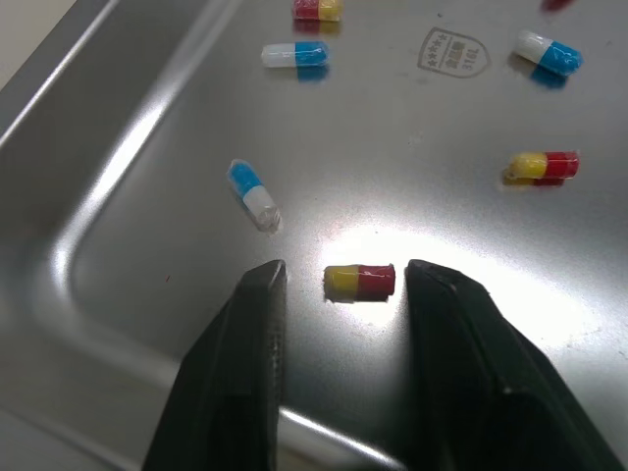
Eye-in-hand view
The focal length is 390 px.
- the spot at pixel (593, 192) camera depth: 0.11 metres.
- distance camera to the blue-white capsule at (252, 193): 0.11 metres.
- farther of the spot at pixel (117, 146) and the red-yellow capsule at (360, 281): The spot at pixel (117, 146).
